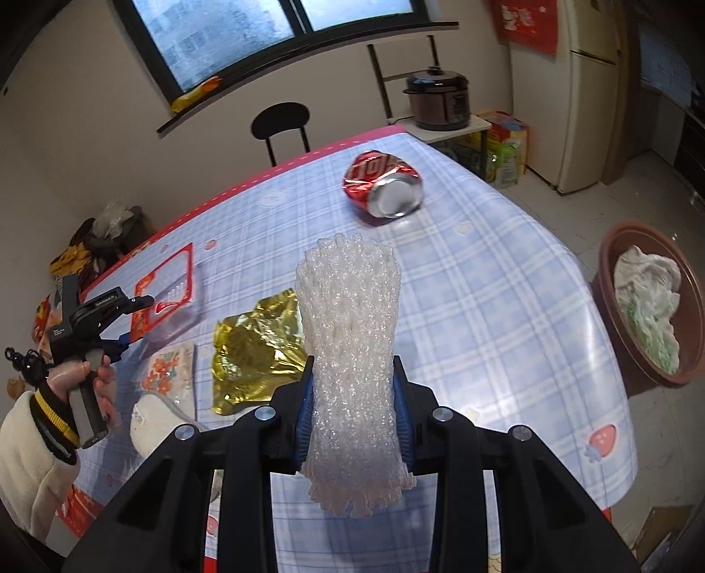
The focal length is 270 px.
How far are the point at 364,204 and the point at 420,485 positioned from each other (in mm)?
285

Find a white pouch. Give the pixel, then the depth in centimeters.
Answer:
(152, 423), 21.9 centimeters

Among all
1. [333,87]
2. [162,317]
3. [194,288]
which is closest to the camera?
[162,317]

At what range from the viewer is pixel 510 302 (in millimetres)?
209

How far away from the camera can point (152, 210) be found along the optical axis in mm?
1128

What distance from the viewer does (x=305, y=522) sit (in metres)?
0.166

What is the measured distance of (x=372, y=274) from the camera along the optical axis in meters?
0.133

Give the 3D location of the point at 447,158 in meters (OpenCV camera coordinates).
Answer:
(0.142, -0.200, 0.350)

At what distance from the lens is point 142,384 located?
30.2 centimetres

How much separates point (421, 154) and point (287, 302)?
30.4 centimetres

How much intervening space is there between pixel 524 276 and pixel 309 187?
346 millimetres

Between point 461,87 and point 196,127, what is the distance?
1.181 m

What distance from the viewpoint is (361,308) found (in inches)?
4.80

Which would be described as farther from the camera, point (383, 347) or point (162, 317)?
point (162, 317)

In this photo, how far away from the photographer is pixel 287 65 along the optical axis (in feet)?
2.857

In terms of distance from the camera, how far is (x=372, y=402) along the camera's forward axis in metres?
0.096

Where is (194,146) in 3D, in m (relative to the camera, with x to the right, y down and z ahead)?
(-0.750, -0.701, 1.001)
